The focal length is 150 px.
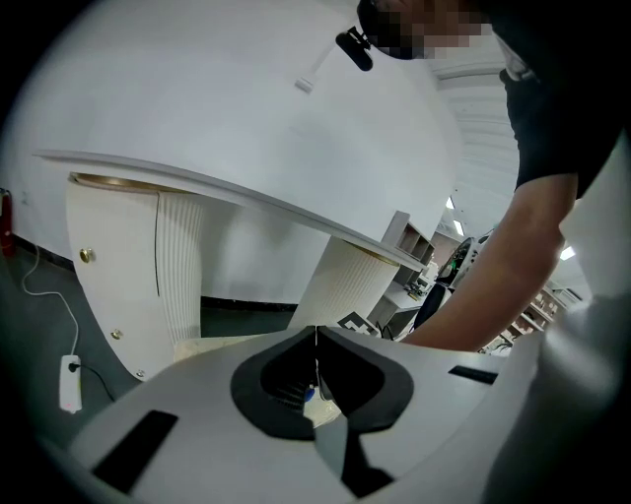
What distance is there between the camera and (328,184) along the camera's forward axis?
747 mm

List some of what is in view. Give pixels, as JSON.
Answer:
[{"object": "power strip", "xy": [69, 383]}]

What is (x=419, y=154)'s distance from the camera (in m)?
0.92

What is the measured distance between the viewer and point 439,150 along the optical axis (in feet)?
3.27

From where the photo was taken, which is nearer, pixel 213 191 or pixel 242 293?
pixel 213 191

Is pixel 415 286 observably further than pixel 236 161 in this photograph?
Yes

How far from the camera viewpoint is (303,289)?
103.8 centimetres

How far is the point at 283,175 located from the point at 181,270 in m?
0.56

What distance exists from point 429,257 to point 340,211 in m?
1.33

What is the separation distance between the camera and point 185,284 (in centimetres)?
31.8

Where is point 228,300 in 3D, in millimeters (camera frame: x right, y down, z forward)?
(-533, 284, 807)

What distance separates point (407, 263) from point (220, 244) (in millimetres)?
789

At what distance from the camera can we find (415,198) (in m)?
1.10

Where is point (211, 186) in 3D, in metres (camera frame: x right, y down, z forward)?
(-0.127, -0.082, 0.150)

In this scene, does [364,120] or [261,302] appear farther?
[261,302]

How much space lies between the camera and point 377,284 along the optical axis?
462 mm

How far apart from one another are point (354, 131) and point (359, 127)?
0.151 ft

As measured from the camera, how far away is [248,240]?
725 mm
